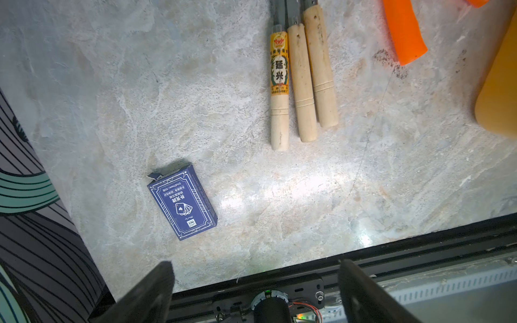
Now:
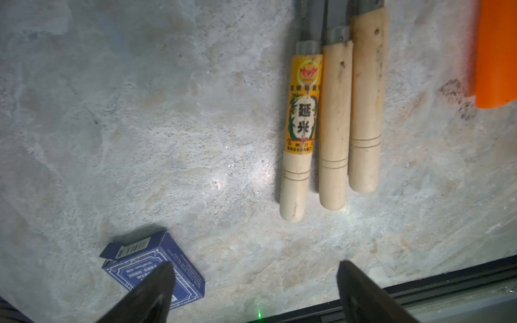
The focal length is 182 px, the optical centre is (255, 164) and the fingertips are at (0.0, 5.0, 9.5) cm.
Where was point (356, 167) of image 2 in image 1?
[320, 106]
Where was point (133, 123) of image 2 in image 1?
[178, 82]
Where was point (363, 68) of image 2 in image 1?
[312, 38]
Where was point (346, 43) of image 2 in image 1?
[298, 24]
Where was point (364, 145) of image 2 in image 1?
[322, 88]
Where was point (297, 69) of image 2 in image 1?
[272, 41]
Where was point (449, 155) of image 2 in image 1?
[397, 107]
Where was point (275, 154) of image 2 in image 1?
[266, 104]
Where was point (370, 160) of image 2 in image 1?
[328, 98]
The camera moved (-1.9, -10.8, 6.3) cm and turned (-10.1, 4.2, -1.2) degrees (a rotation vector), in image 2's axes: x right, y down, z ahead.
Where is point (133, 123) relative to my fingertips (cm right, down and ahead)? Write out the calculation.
Same point in image 1: (178, 82)
Lens distortion: small
Without the rotation = (178, 82) rotated by (10.1, -4.2, 1.2) degrees = (155, 33)
Parallax in y = 33 − 123 = -90 px
Pixels from centre = 33 − 164 = -131 px
Depth = (focal length × move down − pixels from centre × move ahead) ÷ parallax = (182 × (-10.8) − (-131) × 6.3) ÷ (-90) = (-1965.6 − (-825.3)) ÷ (-90) = -1140.3 ÷ (-90) = 12.7 cm
Right of the camera ≈ -8.5 cm
Down from the camera ≈ -2.7 cm
Offset = (right, down, depth) − fingertips = (-8.5, -2.7, 12.7) − (0.0, 5.0, 9.5) = (-8.5, -7.7, 3.2) cm
Between the fingers? no
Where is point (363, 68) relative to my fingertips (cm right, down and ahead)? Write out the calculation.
Same point in image 1: (312, 38)
Lens distortion: small, but non-square pixels can throw off triangulation
Depth by eye ≈ 12.2 cm
Right of the camera ≈ 7.3 cm
Down from the camera ≈ -6.1 cm
Offset = (right, down, depth) − fingertips = (7.3, -6.1, 12.2) − (0.0, 5.0, 9.5) = (7.3, -11.1, 2.7) cm
Between the fingers? no
